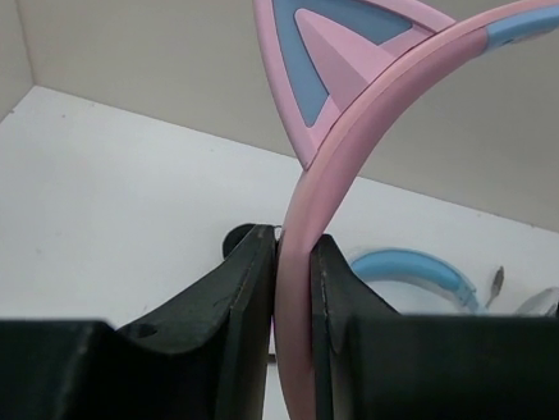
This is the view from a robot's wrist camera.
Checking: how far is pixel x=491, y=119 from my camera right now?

686 mm

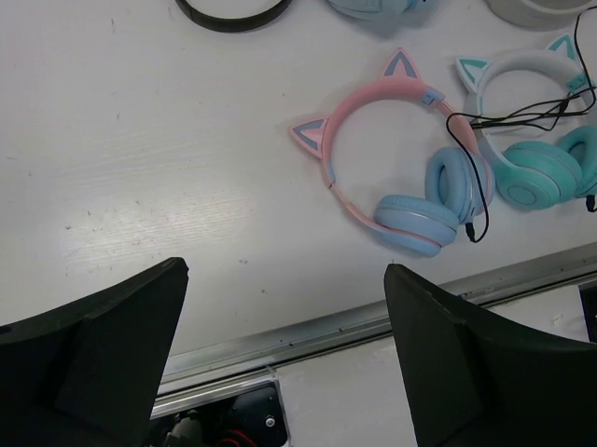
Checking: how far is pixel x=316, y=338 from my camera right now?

426 mm

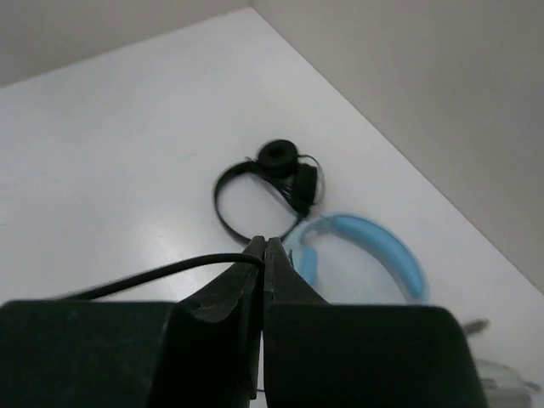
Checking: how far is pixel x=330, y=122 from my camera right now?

627 mm

